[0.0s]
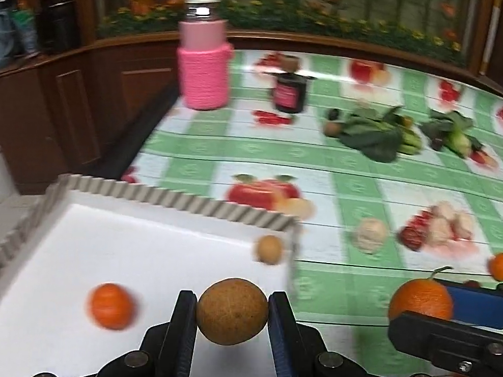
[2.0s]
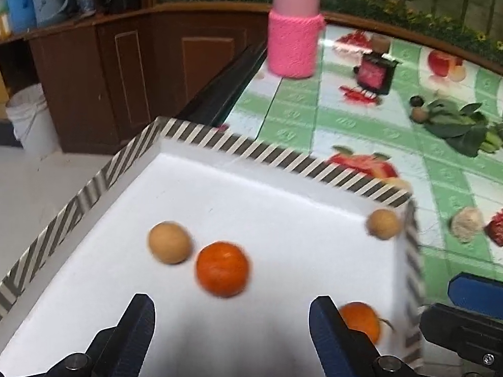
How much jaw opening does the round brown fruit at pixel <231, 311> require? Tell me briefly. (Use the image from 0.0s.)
2.6 cm, roughly.
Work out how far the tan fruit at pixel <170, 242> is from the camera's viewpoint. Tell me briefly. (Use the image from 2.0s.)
Depth: 18.9 cm.
